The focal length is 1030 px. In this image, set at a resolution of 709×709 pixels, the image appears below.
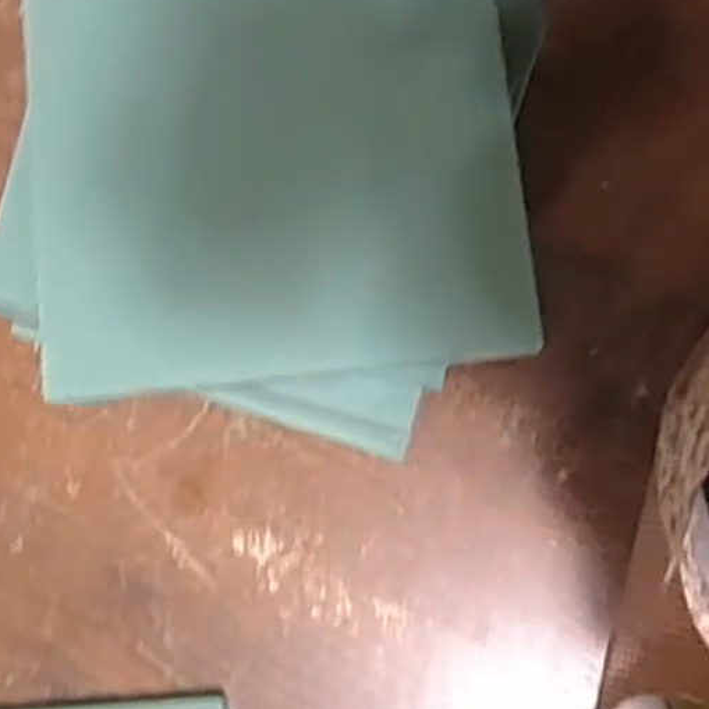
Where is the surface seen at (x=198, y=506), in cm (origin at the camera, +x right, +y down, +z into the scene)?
(-5.4, 5.3, 36.3)

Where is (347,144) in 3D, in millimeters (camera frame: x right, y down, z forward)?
(-2, -62, 305)

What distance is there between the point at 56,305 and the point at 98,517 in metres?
0.097

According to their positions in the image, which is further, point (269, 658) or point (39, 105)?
point (269, 658)

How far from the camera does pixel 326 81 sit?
31.0 cm

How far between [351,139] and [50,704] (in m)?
0.212

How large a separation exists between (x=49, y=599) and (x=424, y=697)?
0.133 meters

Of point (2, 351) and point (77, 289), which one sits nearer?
point (77, 289)

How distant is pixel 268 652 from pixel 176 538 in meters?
0.051

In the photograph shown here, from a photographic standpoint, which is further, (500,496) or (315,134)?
(500,496)

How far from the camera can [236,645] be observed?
35.5 centimetres

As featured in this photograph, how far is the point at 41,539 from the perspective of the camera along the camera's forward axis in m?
0.364

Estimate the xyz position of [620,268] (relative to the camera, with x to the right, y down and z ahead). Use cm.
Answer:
(9.8, -3.2, 37.4)

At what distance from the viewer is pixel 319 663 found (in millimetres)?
353

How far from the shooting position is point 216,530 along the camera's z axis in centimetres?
36.2

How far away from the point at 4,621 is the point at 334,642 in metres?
0.114

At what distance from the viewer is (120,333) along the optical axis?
0.972 ft

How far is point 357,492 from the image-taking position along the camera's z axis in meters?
0.363

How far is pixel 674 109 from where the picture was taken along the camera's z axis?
38.7cm

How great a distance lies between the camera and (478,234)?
0.303m

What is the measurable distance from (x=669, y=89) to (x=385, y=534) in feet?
0.653
